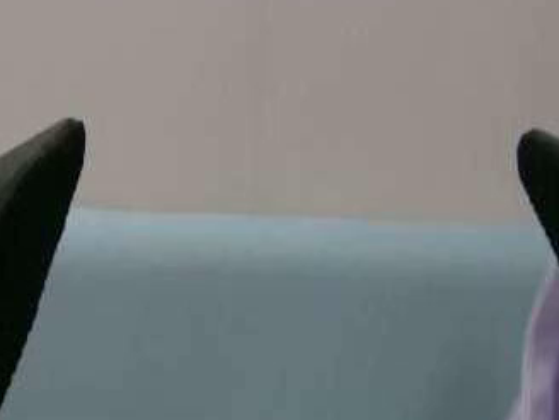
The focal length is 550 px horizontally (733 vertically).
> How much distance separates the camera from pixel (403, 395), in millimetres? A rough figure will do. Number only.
706
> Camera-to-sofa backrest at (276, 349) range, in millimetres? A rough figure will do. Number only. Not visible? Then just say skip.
666
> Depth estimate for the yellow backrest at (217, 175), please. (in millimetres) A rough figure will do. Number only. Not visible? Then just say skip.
skip
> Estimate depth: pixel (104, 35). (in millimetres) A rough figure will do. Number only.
671
